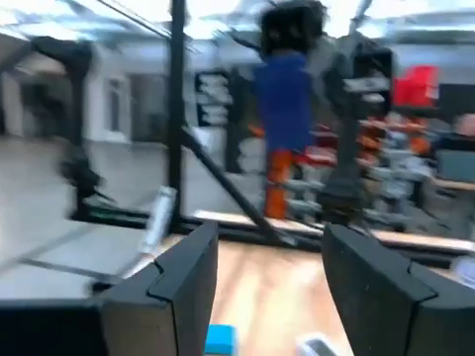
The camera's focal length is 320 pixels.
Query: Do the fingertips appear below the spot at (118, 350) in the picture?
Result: no
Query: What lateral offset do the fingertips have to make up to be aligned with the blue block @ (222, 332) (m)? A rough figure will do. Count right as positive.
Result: -0.03
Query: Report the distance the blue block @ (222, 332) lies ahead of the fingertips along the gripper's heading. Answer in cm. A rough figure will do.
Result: 20
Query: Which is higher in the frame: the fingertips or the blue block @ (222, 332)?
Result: the fingertips
